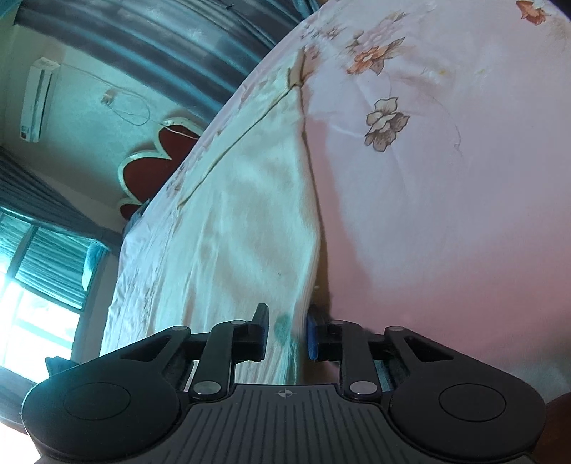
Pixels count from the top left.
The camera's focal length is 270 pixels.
<question>pixel x=372, y=46 vs pixel x=197, y=248, which is further away</question>
<answer>pixel x=197, y=248</answer>
<question>pixel x=505, y=218 vs pixel x=443, y=204, which is further away</question>
<answer>pixel x=443, y=204</answer>
<question>pixel x=490, y=209 vs pixel x=222, y=134, which is further away</question>
<answer>pixel x=222, y=134</answer>
<question>Quick one: depth of pixel x=360, y=255, in inches?</question>
<answer>6.1 inches</answer>
